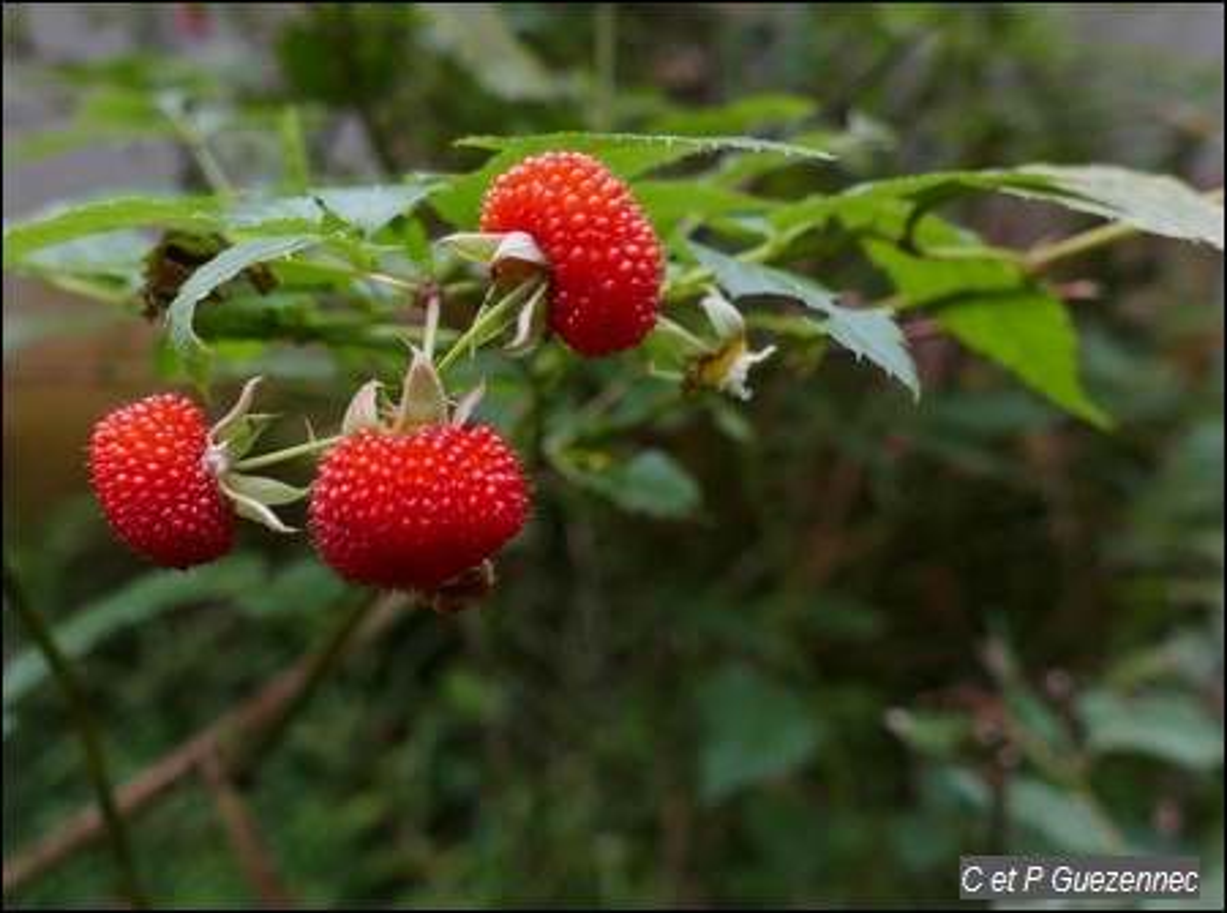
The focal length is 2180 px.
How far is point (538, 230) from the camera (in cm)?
19.5
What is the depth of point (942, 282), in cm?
26.9
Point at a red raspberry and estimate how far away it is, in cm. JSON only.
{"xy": [415, 505], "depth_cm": 18.8}
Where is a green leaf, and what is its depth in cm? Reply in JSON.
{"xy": [601, 148], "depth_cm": 20.3}
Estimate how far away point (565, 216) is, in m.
0.19
